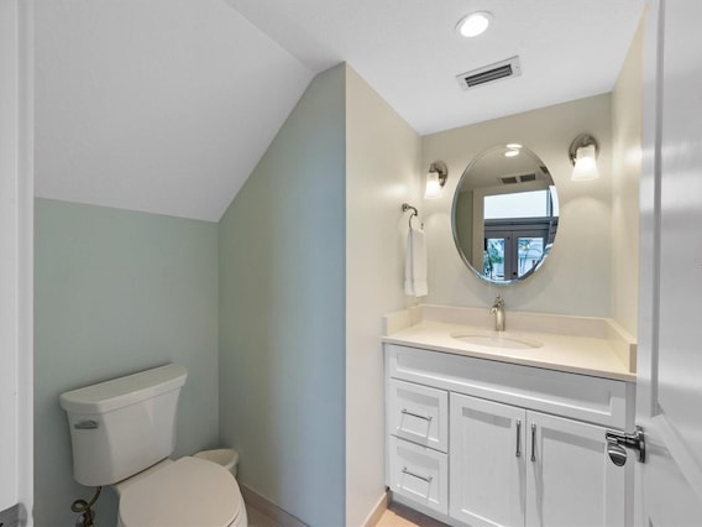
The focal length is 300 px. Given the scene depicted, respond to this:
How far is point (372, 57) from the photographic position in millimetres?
1304

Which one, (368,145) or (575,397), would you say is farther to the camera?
(368,145)

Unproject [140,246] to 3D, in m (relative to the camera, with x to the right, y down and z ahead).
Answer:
(-1.04, -0.08, 1.49)

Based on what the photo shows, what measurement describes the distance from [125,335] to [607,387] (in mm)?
2049

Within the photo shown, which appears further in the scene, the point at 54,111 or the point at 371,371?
the point at 371,371

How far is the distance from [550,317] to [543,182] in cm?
77

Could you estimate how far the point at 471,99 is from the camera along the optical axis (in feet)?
5.41

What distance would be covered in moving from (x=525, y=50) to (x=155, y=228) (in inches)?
74.3

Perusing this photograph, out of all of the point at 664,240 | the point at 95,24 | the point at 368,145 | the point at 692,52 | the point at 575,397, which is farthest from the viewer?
the point at 368,145

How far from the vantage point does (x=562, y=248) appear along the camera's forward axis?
1.73m

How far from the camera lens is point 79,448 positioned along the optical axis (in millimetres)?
1191

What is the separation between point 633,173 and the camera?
1.25 m

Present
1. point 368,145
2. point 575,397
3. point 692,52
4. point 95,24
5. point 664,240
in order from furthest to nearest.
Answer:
point 368,145 → point 575,397 → point 95,24 → point 664,240 → point 692,52

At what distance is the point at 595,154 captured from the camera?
1608mm

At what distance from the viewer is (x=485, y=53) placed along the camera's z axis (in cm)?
129

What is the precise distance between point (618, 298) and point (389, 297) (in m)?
1.09

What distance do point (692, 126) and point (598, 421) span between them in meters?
1.12

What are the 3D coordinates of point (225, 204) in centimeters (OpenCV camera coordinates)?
(-72, -34, 174)

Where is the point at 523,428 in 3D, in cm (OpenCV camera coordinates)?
(71, 68, 127)

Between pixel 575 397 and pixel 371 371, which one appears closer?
pixel 575 397

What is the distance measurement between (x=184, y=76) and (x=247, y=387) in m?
1.50

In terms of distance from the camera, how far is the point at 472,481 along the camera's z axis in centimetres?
137

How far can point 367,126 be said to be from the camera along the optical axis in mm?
1482
